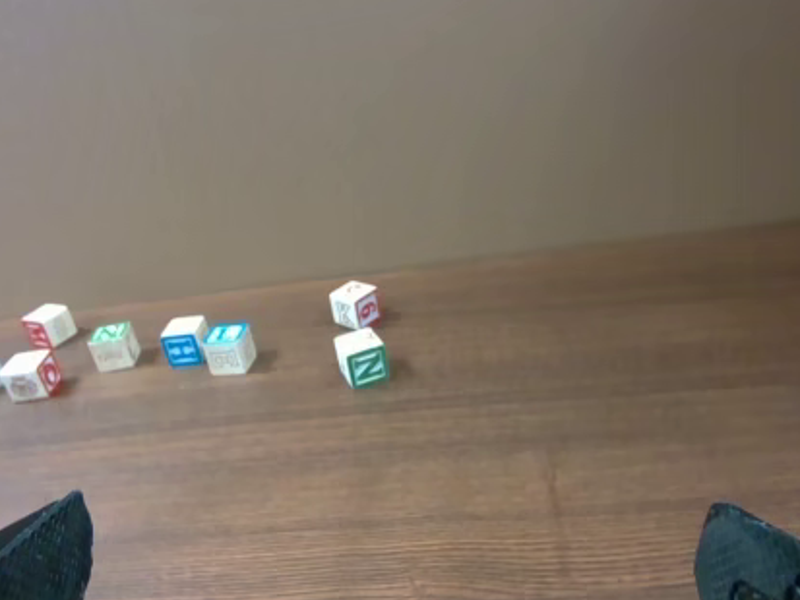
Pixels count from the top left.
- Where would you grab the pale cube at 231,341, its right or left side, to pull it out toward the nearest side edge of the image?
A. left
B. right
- A
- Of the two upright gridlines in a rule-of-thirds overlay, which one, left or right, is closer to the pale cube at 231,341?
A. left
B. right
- A
